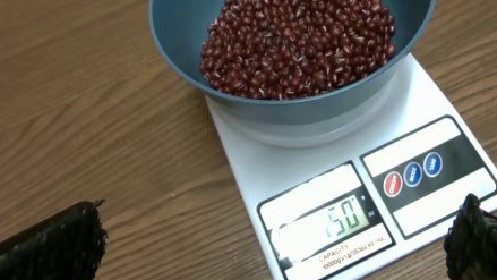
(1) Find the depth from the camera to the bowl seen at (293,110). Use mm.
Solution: ~186 mm
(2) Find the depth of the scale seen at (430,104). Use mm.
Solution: ~248 mm
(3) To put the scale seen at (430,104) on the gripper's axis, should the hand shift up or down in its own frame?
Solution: Down
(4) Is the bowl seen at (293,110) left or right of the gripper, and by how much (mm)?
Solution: Right by 6 mm
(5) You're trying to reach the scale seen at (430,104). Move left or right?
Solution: Right
